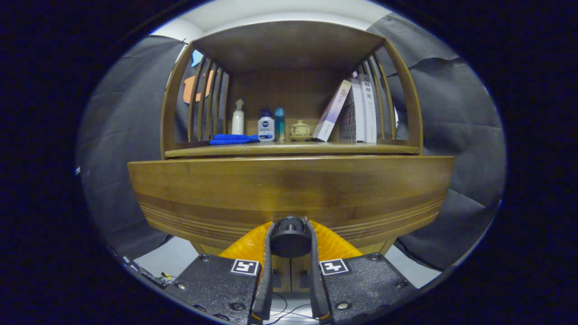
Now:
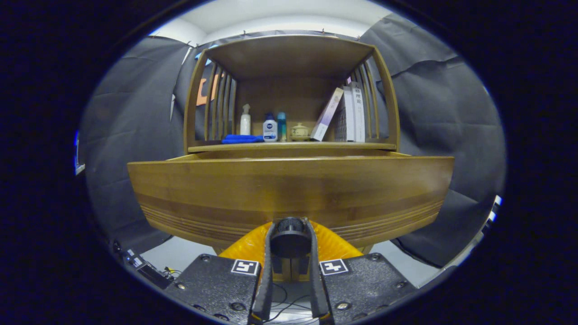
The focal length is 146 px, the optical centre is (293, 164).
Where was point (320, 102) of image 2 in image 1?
[324, 97]
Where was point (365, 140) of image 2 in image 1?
[376, 141]
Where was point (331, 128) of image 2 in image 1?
[337, 127]
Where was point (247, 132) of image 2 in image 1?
[240, 132]
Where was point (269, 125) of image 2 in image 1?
[265, 123]
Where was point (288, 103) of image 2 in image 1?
[287, 98]
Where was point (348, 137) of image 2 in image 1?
[358, 137]
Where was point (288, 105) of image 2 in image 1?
[287, 101]
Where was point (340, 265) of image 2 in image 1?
on the gripper
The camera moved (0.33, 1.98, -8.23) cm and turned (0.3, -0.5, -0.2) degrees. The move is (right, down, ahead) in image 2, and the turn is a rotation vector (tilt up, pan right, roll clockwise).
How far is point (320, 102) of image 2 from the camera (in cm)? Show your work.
Match in image 1: (324, 97)
Lens distortion: too large to triangulate
Depth ≈ 61.7 cm
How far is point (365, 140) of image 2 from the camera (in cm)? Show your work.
Match in image 1: (376, 141)
Lens distortion: too large to triangulate
Depth ≈ 46.9 cm
